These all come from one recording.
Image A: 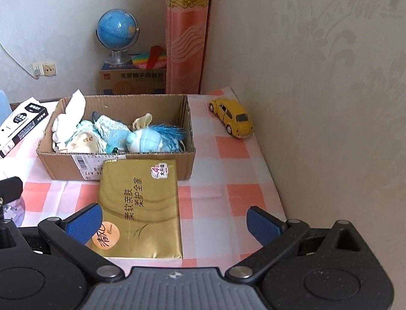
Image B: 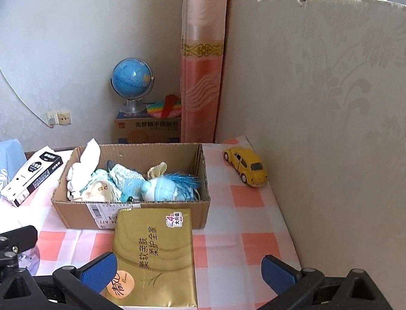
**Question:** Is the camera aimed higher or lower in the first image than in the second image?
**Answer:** lower

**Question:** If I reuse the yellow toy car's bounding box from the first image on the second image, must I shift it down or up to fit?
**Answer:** down

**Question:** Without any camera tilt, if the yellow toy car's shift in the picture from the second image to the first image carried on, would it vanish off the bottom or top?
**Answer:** top

